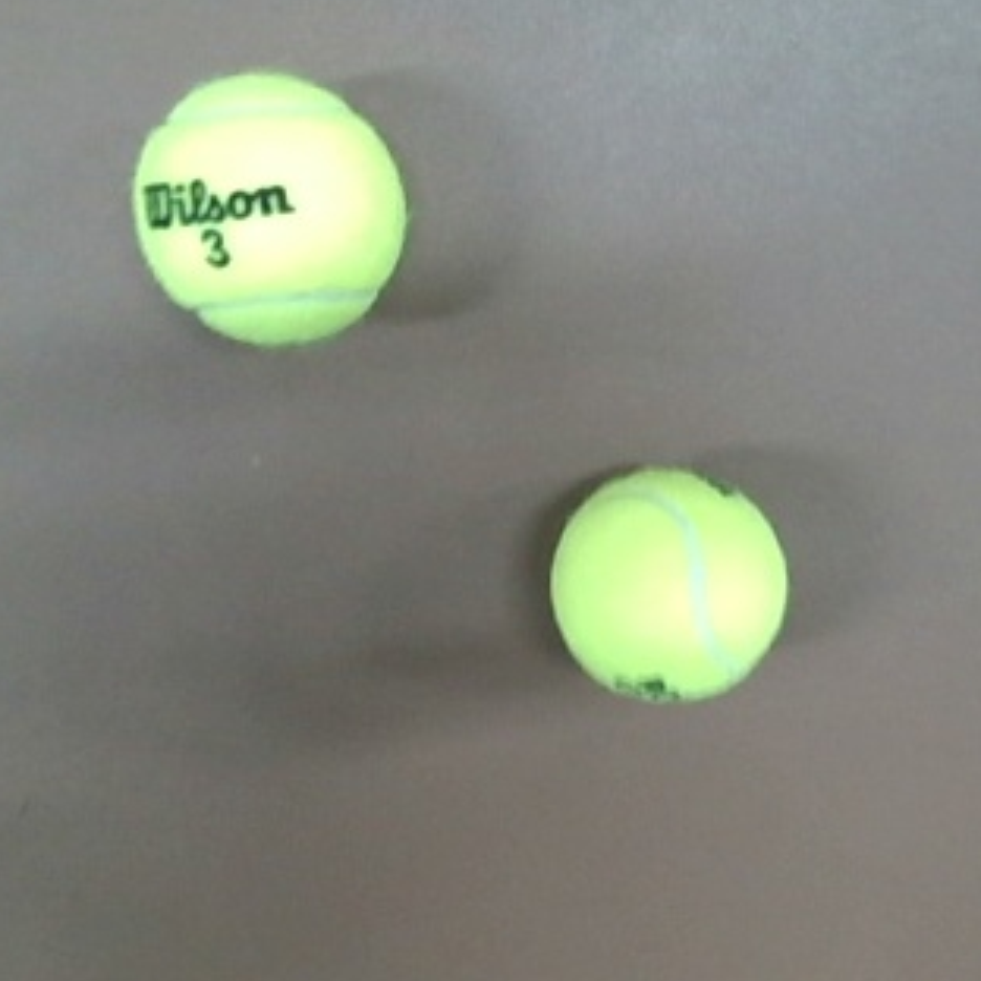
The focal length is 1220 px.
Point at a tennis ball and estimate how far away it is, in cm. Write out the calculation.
Pixel: (268, 193)
Endpoints: (170, 112), (366, 308)
Size in the image = √((366 − 170)² + (308 − 112)²) = 277 px
Actual size ≈ 6.5 cm
Depth = focal length × actual size / size in the image = 1220 × 6.5 / 277 = 28.6 cm
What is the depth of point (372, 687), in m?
0.400
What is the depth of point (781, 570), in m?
0.349
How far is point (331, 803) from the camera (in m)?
0.414
